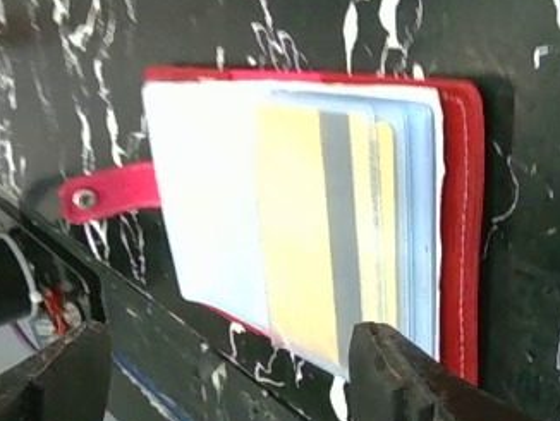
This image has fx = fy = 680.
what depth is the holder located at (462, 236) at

17.4 cm.

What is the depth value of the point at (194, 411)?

35.5 cm.

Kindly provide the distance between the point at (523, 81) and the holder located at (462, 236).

4.0 cm.

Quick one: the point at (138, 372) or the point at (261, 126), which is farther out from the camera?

The point at (138, 372).

